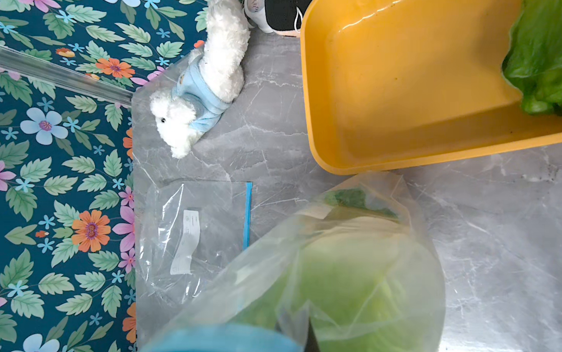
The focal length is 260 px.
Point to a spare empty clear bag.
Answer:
(193, 234)

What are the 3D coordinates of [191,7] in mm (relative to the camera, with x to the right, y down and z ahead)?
(-187, -329, 548)

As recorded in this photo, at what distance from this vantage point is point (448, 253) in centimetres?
31.1

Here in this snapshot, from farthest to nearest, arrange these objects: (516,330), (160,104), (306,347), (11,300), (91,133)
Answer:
(91,133), (11,300), (160,104), (516,330), (306,347)

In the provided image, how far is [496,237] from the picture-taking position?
0.286 m

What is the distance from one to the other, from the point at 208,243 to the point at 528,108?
0.547m

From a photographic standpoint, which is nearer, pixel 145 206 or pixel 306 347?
pixel 306 347

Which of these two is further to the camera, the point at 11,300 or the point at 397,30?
the point at 11,300

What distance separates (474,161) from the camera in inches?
11.96

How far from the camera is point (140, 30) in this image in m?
0.594

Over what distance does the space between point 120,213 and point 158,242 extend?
212 millimetres

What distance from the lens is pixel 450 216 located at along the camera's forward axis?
31.3 centimetres

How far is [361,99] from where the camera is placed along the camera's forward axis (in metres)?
0.385

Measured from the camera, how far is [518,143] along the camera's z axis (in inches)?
8.98

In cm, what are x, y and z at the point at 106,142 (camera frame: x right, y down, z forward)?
(-52.5, -9.3, 79.0)

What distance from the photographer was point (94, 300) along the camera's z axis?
69.8 centimetres

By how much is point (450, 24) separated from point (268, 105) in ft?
0.970

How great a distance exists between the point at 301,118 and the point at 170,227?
1.389 ft
